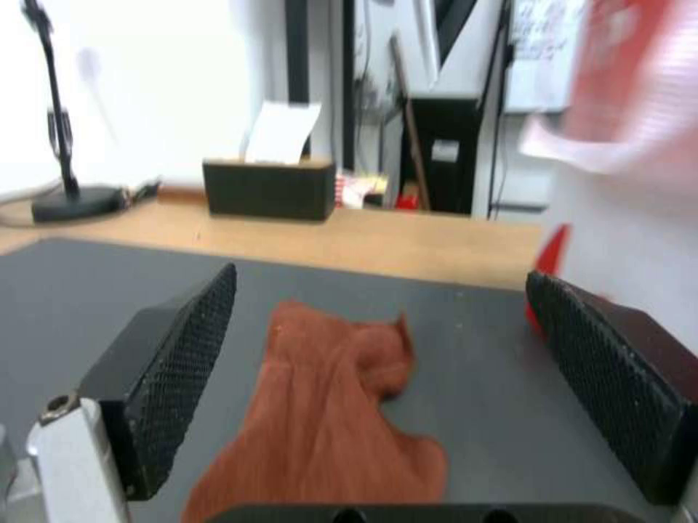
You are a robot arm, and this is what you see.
<question>Would the point at 301,354 be farther from the viewpoint than the towel near 319,407?</question>
<answer>yes</answer>
<question>When you look at this photo, can you tell me which of the two, the point at 392,415 or the point at 291,431, is positioned farther away from the camera that took it? Reply in plain English.</question>
<answer>The more distant is the point at 392,415.</answer>
<question>From this vantage point, how far off is the point at 273,431 in mm? Reply in plain English.</question>
<answer>The depth is 233 mm.</answer>
<question>Which one's nearer, the point at 497,447 or the point at 52,219? Reply in plain English.</question>
<answer>The point at 497,447 is closest.</answer>
